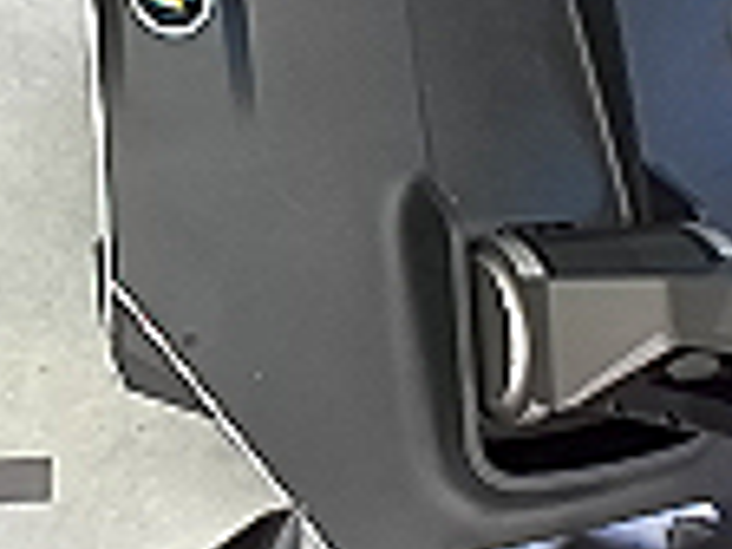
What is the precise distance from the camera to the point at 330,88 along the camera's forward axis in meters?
0.428

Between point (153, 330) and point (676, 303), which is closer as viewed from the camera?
point (676, 303)

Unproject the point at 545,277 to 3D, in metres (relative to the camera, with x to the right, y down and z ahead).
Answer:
(0.106, 0.002, 0.345)

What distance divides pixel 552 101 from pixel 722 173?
163mm

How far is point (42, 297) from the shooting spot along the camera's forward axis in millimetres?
663

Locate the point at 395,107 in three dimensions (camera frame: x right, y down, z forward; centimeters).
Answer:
(2.2, -12.3, 43.6)

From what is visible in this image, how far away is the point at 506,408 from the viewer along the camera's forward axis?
1.211 ft

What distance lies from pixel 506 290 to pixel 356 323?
0.106 metres

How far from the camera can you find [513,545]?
1.370 feet

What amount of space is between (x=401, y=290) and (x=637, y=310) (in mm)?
165

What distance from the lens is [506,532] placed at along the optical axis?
1.367ft

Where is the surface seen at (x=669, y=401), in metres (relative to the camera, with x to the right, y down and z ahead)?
(0.149, 0.062, 0.285)

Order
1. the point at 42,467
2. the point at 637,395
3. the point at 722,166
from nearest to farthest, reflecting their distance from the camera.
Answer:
the point at 637,395, the point at 722,166, the point at 42,467

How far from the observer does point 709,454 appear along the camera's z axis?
0.472m

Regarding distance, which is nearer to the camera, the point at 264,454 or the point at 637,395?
the point at 637,395

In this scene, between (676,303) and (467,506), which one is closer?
(676,303)

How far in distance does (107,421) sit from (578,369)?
1.775 ft

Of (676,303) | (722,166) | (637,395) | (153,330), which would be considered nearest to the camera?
(676,303)

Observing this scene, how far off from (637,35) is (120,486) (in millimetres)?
705

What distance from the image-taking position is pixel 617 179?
0.509m

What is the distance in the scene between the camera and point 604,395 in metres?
0.322

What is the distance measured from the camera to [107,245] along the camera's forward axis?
38.3cm

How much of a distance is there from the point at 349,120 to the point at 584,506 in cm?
33.3
